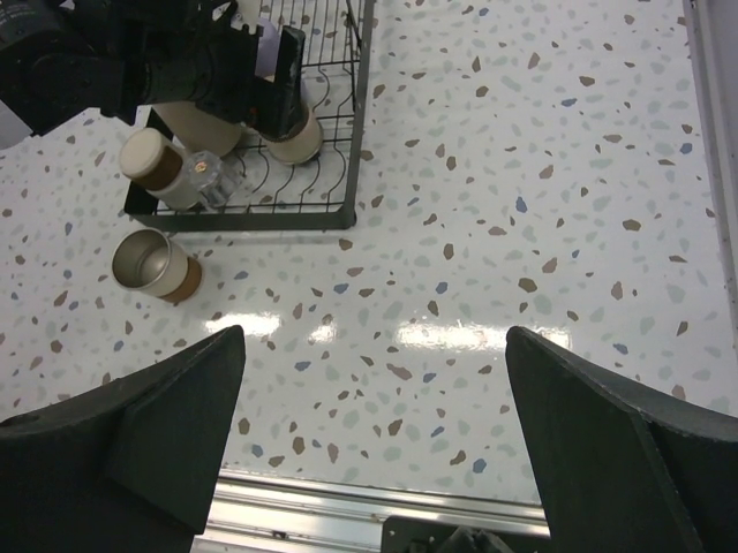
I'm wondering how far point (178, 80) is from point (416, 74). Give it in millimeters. Just about 364 mm.
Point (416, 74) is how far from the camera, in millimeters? Somewhere near 624 mm.
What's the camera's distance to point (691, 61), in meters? Maybe 0.555 m.
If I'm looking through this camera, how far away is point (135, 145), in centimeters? I'd say 53.6 cm.
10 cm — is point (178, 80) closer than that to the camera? No.
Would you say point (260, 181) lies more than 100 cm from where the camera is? No.
